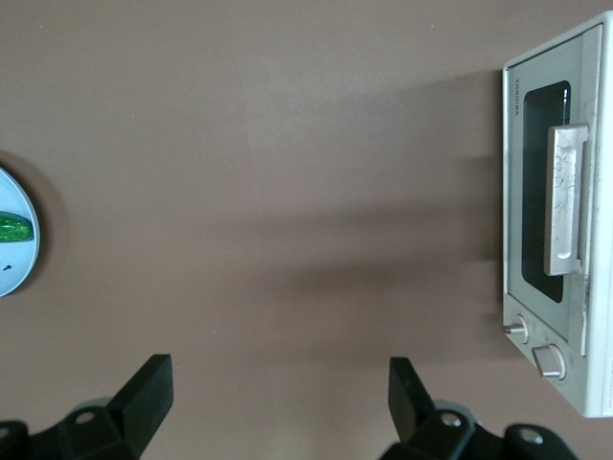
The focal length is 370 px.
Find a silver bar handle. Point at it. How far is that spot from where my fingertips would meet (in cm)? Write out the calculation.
Where the fingertips would meet: pixel (287, 357), depth ≈ 15.5 cm
Silver bar handle: pixel (567, 139), depth ≈ 31.2 cm
Ahead = object depth - fingertip depth = 31.2 - 15.5 = 15.7 cm
Right of the fingertips ≈ 22.9 cm
Down from the fingertips ≈ -13.1 cm
Total distance = sqrt(ahead^2 + right^2 + down^2) = sqrt(15.7^2 + 22.9^2 + (-13.1)^2) = 30.7 cm
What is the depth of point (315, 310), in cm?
56.0
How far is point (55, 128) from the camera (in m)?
0.52
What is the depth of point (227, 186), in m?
0.53
